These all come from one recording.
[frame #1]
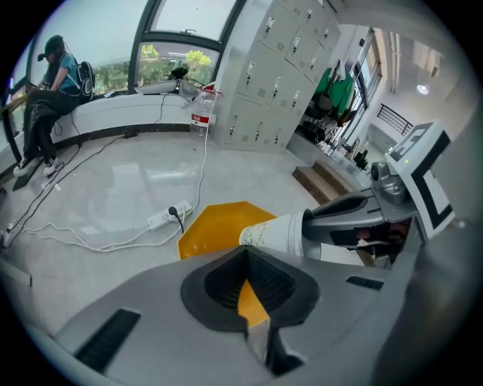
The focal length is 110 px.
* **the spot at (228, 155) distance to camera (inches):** 38.7
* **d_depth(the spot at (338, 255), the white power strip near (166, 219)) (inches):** 6.7
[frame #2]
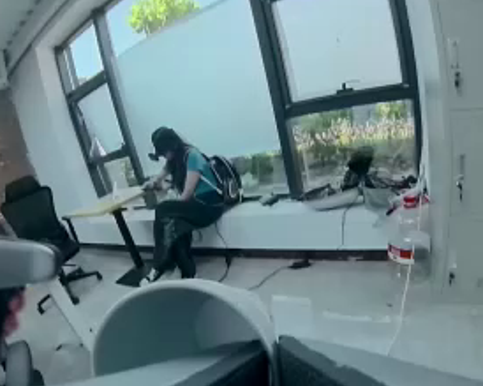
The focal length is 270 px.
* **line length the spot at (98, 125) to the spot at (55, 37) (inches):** 43.5
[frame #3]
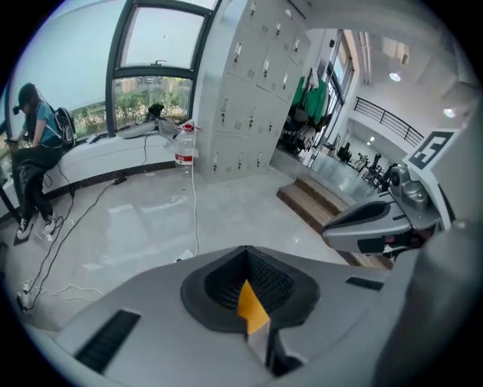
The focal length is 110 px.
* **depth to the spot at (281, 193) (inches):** 47.0
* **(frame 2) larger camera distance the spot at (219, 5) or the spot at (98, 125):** spot at (98, 125)
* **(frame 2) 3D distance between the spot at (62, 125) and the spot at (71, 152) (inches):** 12.7
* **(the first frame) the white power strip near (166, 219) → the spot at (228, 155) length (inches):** 29.3
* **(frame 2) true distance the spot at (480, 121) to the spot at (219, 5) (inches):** 72.3
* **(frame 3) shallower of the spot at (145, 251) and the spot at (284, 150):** spot at (145, 251)
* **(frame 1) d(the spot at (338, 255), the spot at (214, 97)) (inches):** 62.9
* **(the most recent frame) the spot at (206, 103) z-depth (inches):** 32.0
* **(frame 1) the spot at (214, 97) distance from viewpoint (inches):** 33.0
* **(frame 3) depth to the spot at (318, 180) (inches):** 56.8
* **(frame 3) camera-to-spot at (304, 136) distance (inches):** 78.6
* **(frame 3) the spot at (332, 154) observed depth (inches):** 177.1
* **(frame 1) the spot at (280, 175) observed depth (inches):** 40.7
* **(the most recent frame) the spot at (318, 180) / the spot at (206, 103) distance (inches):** 64.4
